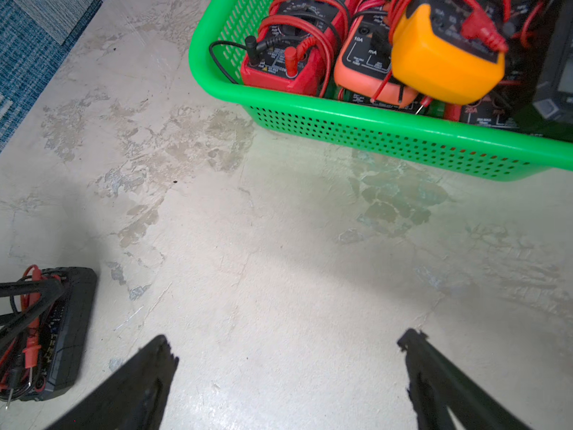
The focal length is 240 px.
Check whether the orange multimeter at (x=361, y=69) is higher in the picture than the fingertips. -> Yes.
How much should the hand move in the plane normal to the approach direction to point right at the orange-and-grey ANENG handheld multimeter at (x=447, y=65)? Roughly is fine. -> Right 9 cm / up 10 cm.
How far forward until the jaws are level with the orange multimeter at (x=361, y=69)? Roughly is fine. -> ~17 cm.
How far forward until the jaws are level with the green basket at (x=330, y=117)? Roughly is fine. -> ~14 cm.
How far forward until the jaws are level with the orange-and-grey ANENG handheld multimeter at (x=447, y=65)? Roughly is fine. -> ~10 cm.
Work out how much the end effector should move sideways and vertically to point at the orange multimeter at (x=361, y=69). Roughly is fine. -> Right 6 cm / up 10 cm.
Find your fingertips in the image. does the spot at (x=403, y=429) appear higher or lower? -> Lower.
